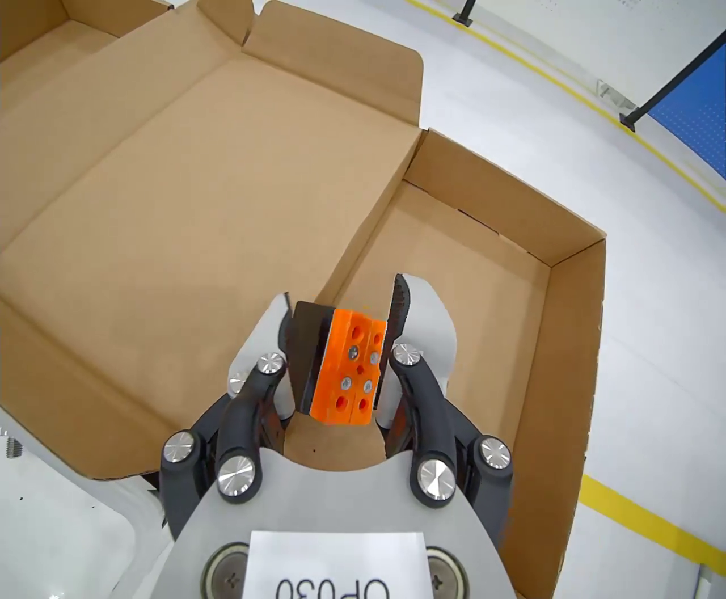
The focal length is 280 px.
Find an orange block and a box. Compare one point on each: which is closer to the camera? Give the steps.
Orange block: pixel (349, 364), depth ≈ 13.6 cm
Box: pixel (465, 273), depth ≈ 28.3 cm
Comparison: 13.6 < 28.3
Closer to the camera: orange block
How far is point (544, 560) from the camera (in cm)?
16.5
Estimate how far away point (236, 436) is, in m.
0.068
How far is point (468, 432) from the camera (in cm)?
7.9
